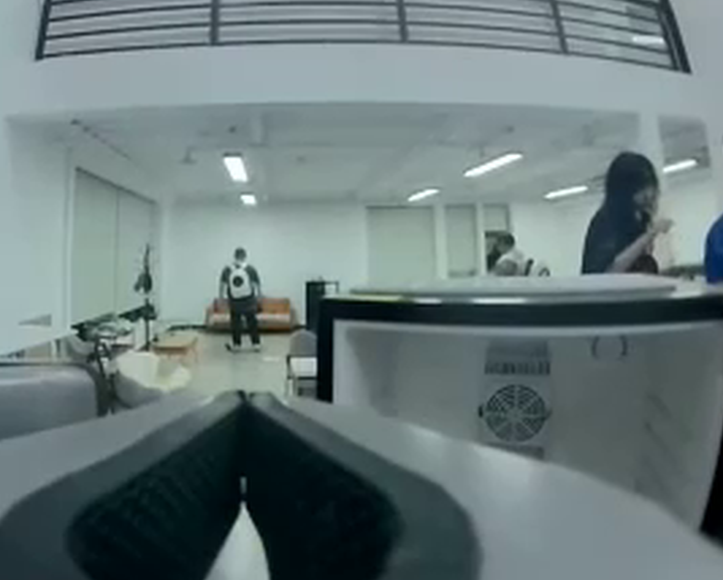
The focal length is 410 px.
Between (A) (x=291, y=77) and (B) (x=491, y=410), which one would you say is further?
(A) (x=291, y=77)

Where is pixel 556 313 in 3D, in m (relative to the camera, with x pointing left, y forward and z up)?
(-0.177, 0.378, -0.025)

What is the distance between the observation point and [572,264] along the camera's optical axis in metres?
8.07

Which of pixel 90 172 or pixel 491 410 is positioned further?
pixel 90 172

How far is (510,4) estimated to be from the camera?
125.37 inches

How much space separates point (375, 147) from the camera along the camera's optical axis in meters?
4.42

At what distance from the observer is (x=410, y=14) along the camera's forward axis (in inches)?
117.35

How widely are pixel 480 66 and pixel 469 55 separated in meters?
0.12

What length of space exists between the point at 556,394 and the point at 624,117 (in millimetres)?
3979

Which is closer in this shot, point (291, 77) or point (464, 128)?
point (291, 77)

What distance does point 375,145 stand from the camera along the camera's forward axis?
4349 mm

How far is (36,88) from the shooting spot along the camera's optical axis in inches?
86.01

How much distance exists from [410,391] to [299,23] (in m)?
3.14

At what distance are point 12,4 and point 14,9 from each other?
0.191 ft

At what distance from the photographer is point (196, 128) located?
370.1cm

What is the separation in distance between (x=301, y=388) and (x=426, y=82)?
2.42 metres

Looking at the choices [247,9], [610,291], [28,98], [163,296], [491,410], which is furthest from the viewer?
[163,296]

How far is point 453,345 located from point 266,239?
6.91m

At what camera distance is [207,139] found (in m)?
4.05

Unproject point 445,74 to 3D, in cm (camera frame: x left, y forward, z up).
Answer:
(-70.7, 288.5, 159.6)

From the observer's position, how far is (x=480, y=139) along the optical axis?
4.38m

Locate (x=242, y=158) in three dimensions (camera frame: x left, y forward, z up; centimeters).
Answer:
(120.1, 391.0, 133.8)

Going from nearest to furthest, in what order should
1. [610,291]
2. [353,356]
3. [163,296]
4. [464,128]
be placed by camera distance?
[610,291] < [353,356] < [464,128] < [163,296]
